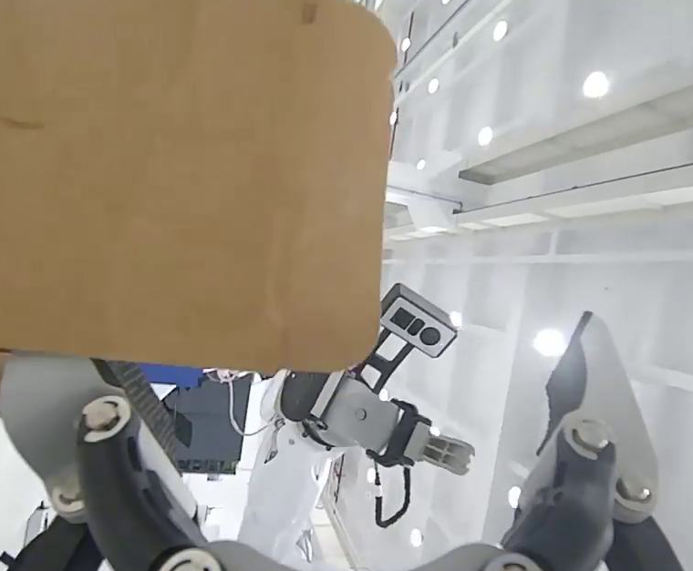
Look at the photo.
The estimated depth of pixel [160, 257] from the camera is 0.075 m.
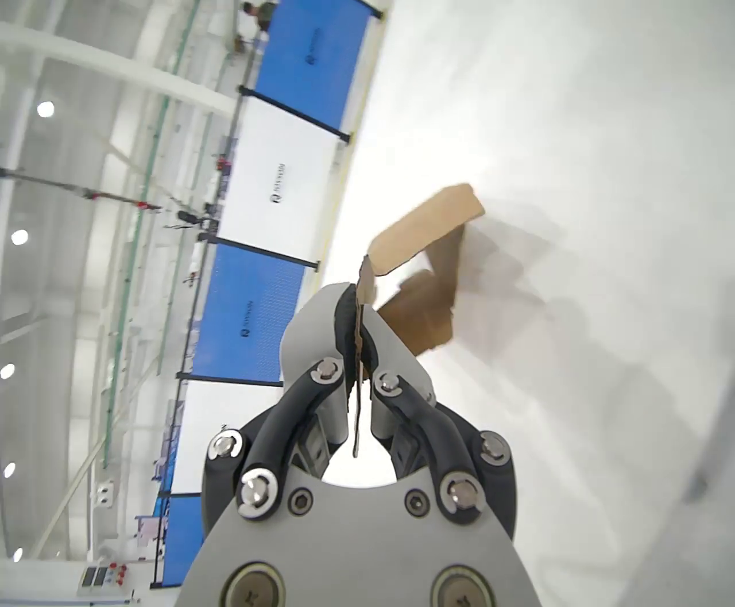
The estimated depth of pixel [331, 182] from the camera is 2.971 m.
